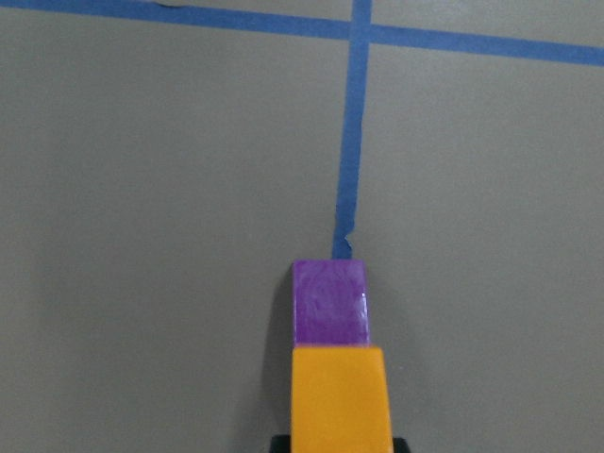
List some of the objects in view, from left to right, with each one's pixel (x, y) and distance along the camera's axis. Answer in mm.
- blue tape: [248, 21], 218 mm
- purple block: [330, 303], 185 mm
- blue tape: [360, 23], 220 mm
- blue tape: [434, 40], 221 mm

